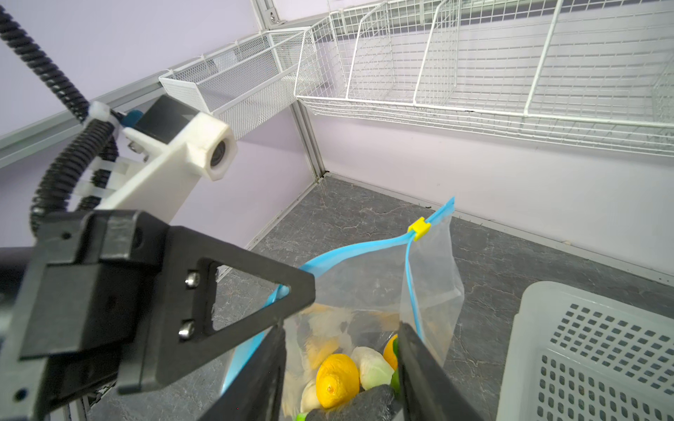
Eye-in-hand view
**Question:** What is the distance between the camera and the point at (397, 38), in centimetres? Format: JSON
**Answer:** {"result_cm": 41.5}

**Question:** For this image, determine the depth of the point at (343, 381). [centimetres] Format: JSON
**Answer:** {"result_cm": 27.7}

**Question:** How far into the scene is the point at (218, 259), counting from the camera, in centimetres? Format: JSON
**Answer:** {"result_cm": 12.4}

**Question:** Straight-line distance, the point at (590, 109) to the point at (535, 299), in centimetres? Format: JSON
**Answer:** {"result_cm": 25.5}

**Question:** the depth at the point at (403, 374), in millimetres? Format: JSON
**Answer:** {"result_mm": 85}

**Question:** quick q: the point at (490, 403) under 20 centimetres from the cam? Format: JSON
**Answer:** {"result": false}

